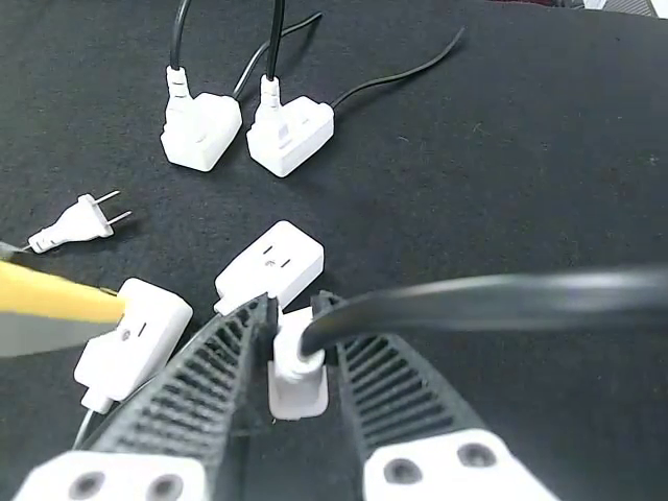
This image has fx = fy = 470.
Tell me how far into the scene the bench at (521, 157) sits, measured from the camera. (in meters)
0.279 m

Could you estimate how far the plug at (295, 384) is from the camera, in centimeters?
11.2 cm

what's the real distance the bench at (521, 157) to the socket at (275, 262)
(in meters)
0.161 m

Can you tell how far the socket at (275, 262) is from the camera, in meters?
0.221 m

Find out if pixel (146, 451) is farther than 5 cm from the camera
yep

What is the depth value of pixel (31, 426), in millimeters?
202 mm

